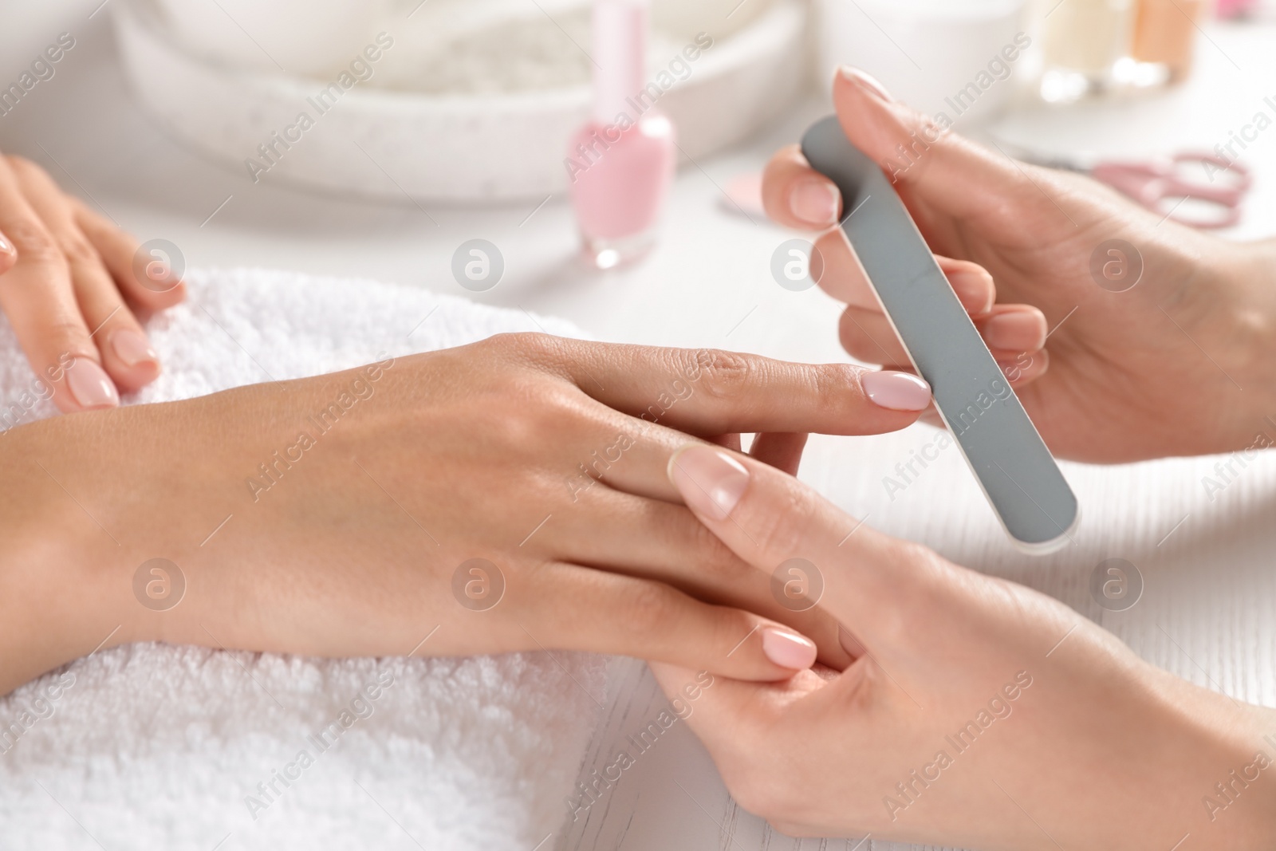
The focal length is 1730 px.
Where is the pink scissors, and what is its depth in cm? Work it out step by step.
Position in the image: (1171, 183)
Edge pixels: (1022, 157), (1244, 195)
Size in the image = √((1244 - 1022)² + (195 - 157)²) = 225 px
Real size ≈ 7.7 cm
Distance = focal length × real size / size in the image = 1730 × 7.7 / 225 = 59.2 cm
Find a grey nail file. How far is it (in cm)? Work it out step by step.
Position in the image: (947, 350)
Edge pixels: (821, 120), (1058, 545)
Size in the image = √((1058 - 821)² + (545 - 120)²) = 487 px
Real size ≈ 11.2 cm
Distance = focal length × real size / size in the image = 1730 × 11.2 / 487 = 39.8 cm
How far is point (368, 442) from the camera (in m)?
0.396
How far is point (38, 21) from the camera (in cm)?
65.8
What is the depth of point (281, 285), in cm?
46.8
